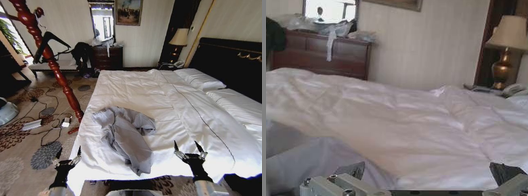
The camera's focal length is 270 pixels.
**Estimate the camera's range to the spot at column 323, row 97. No need to be exact. Say it as you would aloud.**
one hundred twenty-four centimetres

**Checking: how far is the spot at column 342, row 14 from my camera right now? No need to be exact. Say it as you would aloud.**
three hundred sixty-four centimetres

**Tell me if the spot at column 345, row 7 is nearer to the camera than 200 centimetres.**
nope

**What distance separates the spot at column 323, row 2 from the camera? No need to be exact. Say it as you would aloud.**
three hundred fifty-nine centimetres

